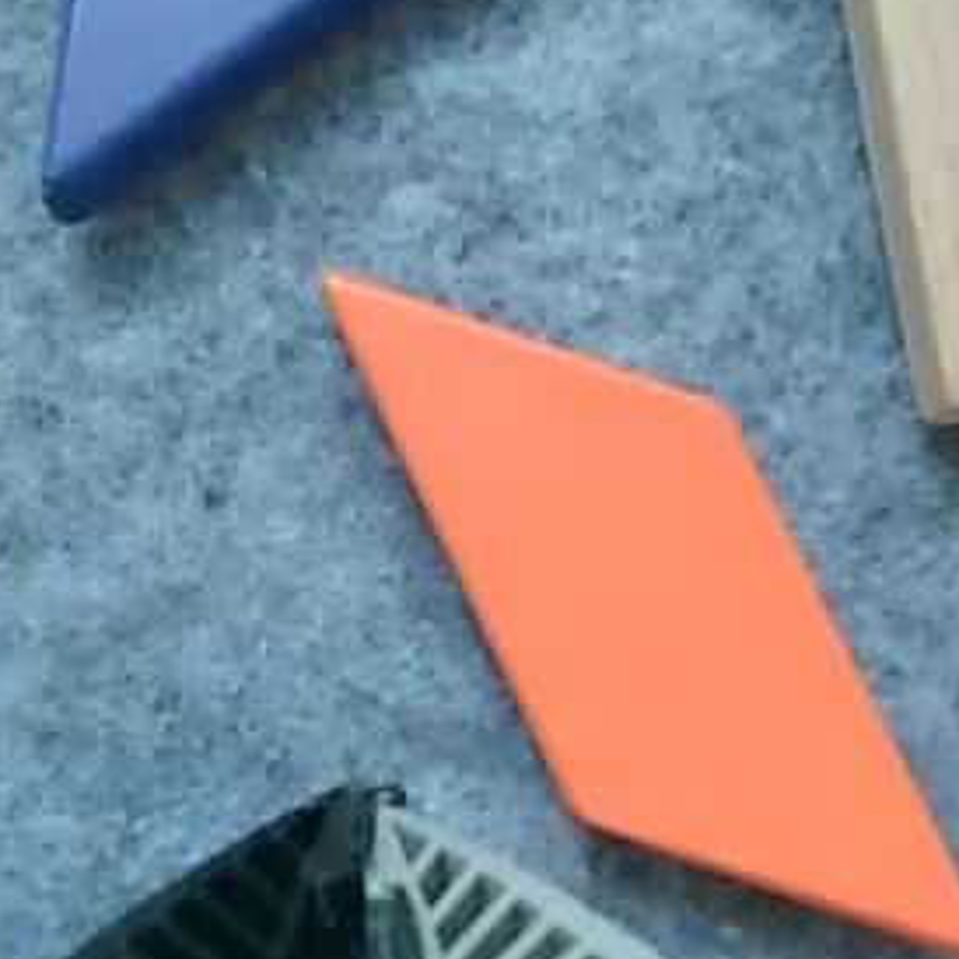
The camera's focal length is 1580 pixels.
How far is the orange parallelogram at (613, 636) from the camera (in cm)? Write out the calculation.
Real span ≈ 2.5 cm
Edge pixels: (508, 689), (797, 546)
Span in the image = √((797 − 508)² + (689 − 546)²) = 322 px
Distance from the camera = focal length × real span / span in the image = 1580 × 2.5 / 322 = 12.3 cm
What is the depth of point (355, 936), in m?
0.118
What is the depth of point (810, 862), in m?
0.121
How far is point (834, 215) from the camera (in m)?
0.133
